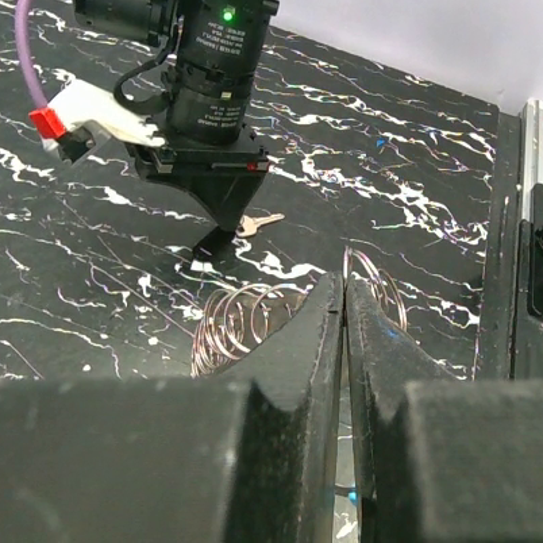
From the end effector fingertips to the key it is 365 millimetres.
